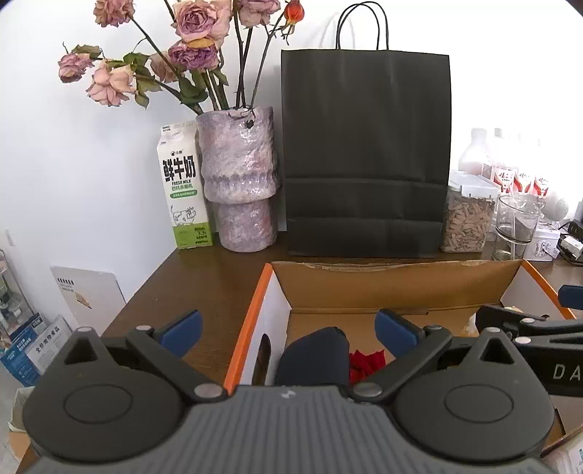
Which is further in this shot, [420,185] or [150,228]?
[150,228]

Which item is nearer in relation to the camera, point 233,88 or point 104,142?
point 233,88

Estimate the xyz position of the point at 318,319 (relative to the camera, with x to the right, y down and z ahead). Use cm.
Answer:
(3.4, 8.9, 30.8)

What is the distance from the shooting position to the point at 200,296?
0.368 metres

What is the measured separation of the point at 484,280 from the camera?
274 millimetres

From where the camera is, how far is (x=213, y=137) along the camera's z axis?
0.376 meters

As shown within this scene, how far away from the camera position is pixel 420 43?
352 mm

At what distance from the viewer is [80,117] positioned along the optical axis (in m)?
0.499

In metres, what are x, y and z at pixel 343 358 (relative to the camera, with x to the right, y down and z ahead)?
(0.043, 0.092, 0.202)

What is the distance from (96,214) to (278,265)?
0.636 m

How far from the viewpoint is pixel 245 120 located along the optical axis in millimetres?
365

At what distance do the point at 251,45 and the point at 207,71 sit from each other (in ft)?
0.529

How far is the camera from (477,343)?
0.070 m

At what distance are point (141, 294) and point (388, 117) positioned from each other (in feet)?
1.493

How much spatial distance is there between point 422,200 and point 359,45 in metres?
0.298

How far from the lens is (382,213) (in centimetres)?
40.5

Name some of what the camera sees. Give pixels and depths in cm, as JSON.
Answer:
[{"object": "vase", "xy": [239, 175], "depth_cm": 39.7}, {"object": "desk", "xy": [197, 288], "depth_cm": 38.5}, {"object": "cardboard box", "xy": [397, 281], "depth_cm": 28.8}]

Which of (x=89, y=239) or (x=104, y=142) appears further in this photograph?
(x=89, y=239)
